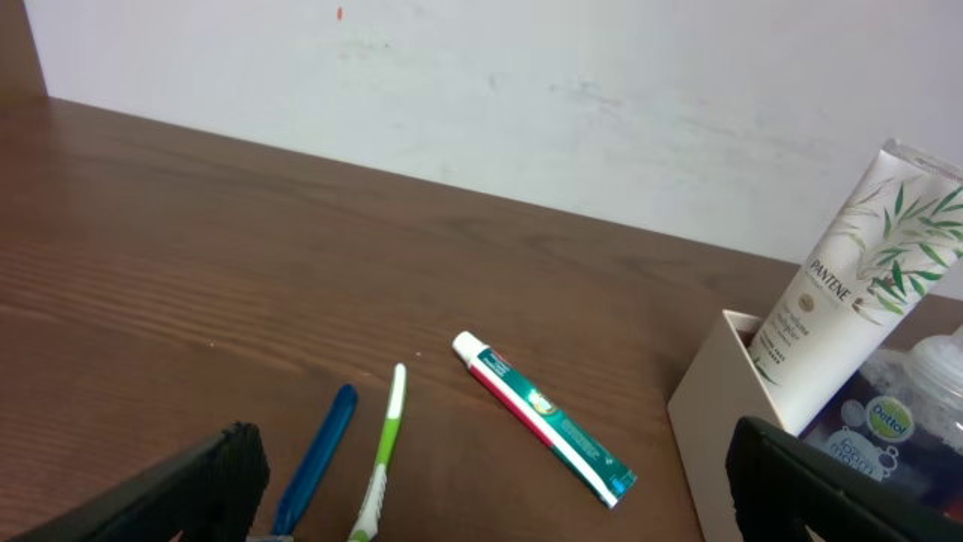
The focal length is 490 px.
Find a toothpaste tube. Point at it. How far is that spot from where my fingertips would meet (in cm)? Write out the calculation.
Where the fingertips would meet: pixel (480, 445), depth ≈ 9.5 cm
Toothpaste tube: pixel (599, 468), depth ≈ 28.6 cm
Ahead = object depth − fingertip depth = 28.6 − 9.5 = 19.1 cm
Right of the fingertips ≈ 6.8 cm
Down from the fingertips ≈ 8.2 cm
Distance = √(ahead² + right² + down²) = √(19.1² + 6.8² + 8.2²) = 21.9 cm
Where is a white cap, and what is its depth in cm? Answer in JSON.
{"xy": [467, 345], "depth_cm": 34.1}
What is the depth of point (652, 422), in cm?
34.1
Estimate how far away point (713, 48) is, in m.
0.51
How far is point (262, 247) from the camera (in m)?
0.42
